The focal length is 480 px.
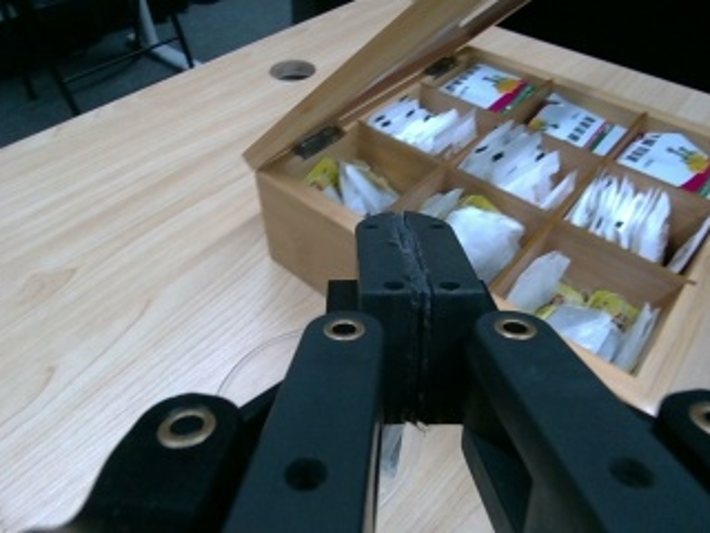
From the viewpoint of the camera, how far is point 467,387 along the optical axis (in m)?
0.09

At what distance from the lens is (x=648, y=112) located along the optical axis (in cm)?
32.3

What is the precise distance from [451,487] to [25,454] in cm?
21.4

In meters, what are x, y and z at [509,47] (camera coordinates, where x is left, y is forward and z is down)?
(-0.180, 0.554, -0.254)

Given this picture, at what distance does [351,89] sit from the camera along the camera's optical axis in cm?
19.2

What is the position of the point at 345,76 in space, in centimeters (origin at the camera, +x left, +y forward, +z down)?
(0.4, 18.6, -7.3)

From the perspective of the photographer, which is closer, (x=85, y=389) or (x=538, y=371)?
(x=538, y=371)

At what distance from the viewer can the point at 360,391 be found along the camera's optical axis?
64 mm

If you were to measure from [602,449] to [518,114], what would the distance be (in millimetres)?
317

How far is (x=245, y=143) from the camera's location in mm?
428

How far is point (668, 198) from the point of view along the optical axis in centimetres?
27.1

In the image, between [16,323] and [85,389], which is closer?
[85,389]

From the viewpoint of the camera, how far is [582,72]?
20.29 inches

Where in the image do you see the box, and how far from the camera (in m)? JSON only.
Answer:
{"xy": [296, 209], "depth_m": 0.274}

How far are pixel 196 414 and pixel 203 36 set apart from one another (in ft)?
8.43

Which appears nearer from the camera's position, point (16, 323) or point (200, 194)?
point (16, 323)

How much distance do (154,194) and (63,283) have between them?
98 millimetres

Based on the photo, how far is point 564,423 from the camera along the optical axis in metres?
0.06
